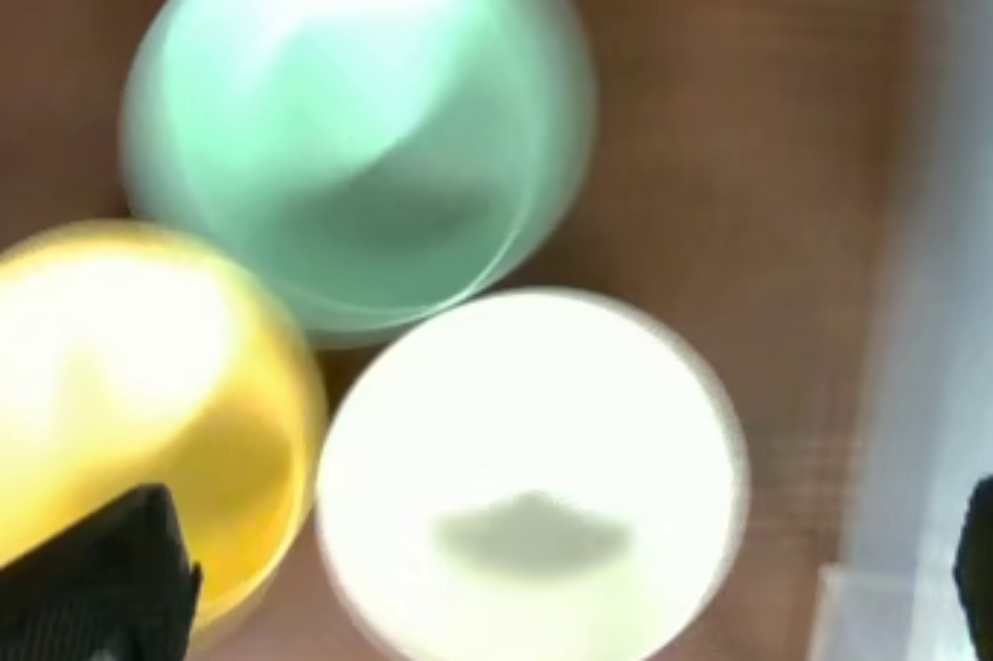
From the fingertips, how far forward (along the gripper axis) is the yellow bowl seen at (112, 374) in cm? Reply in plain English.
In the pointing direction, the distance still to close between the jaws and the yellow bowl seen at (112, 374) is 19.0 centimetres.
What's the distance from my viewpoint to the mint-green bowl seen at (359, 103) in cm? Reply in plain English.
The mint-green bowl seen at (359, 103) sits 31.7 centimetres from the camera.
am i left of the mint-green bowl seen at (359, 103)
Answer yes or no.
no
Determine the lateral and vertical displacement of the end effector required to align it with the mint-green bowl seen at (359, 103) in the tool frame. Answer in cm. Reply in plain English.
The alignment correction needed for the mint-green bowl seen at (359, 103) in the gripper frame is 7.5 centimetres to the left and 3.9 centimetres down.
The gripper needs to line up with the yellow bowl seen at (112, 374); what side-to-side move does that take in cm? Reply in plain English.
The lateral move that lines the hand up with the yellow bowl seen at (112, 374) is 16.0 centimetres to the left.
